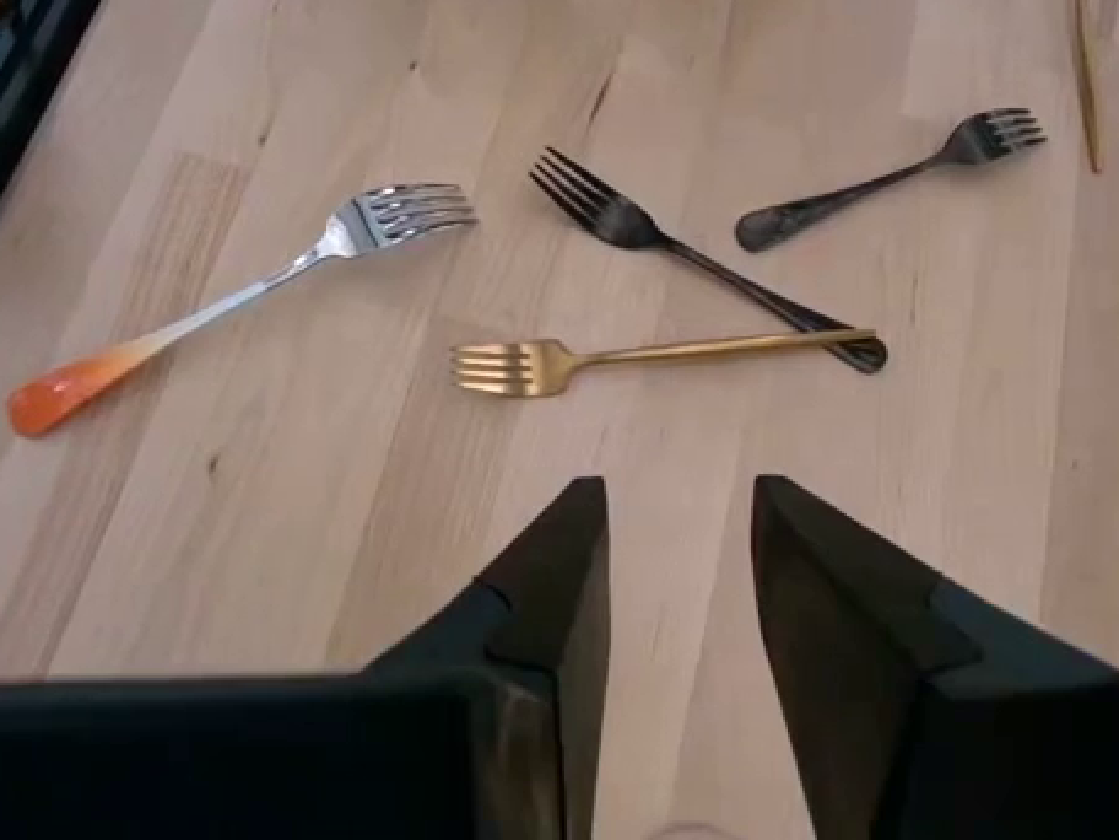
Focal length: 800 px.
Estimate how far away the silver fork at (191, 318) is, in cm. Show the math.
Actual size ≈ 19.8 cm
Edge pixels: (7, 408), (457, 189)
Apparent size = sqrt((457 - 7)^2 + (408 - 189)^2) = 500 px
Depth = focal length * actual size / apparent size = 800 * 19.8 / 500 = 31.7 cm
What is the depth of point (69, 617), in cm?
29.6
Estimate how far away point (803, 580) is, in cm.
8.2
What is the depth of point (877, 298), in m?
0.366
